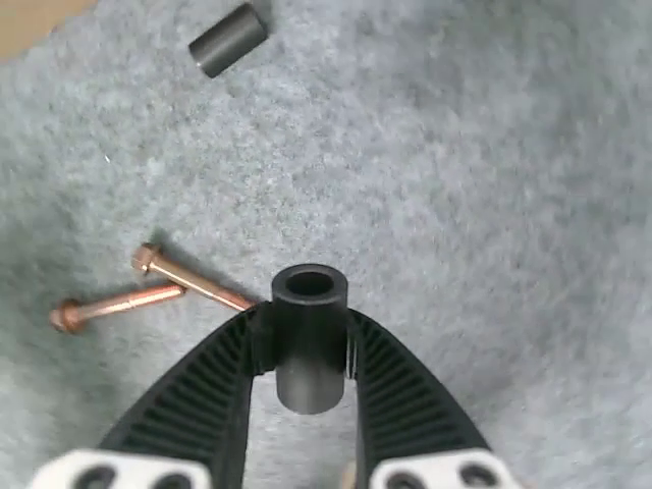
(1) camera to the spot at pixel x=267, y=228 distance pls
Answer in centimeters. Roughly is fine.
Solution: ~25 centimeters
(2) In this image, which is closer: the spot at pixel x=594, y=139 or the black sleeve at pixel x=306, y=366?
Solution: the black sleeve at pixel x=306, y=366
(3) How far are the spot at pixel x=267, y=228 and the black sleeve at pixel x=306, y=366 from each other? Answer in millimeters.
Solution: ~141 millimeters
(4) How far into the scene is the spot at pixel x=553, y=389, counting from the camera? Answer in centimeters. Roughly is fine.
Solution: ~26 centimeters
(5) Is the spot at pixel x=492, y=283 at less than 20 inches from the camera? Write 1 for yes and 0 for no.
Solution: 1
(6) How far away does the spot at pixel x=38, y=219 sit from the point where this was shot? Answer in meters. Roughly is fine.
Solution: ~0.25 meters
